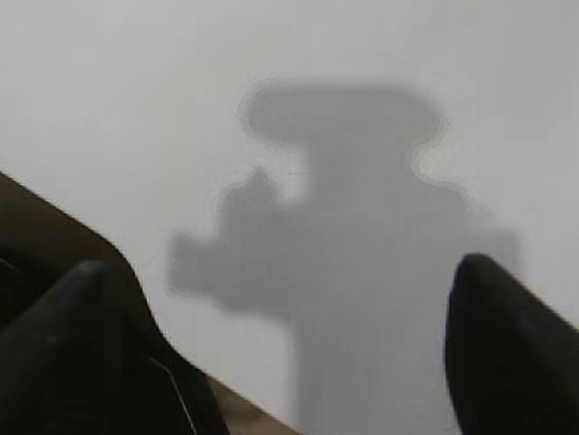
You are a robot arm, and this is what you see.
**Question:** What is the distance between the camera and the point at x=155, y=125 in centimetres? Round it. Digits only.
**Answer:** 33

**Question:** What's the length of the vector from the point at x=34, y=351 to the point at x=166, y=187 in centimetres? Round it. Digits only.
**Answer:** 23

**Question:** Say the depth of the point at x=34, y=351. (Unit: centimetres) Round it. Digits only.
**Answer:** 9

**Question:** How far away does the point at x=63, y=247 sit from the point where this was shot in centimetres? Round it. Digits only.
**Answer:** 101

